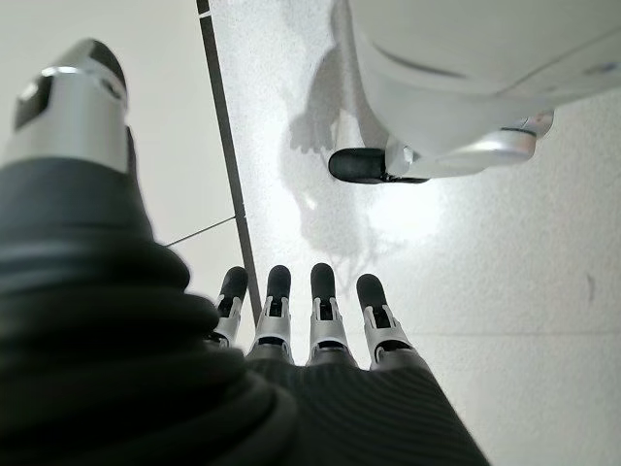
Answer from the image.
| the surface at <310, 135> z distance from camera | 59.0 cm |
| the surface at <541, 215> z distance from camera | 54.2 cm |
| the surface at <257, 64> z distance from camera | 57.2 cm |
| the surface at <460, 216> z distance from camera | 57.0 cm |
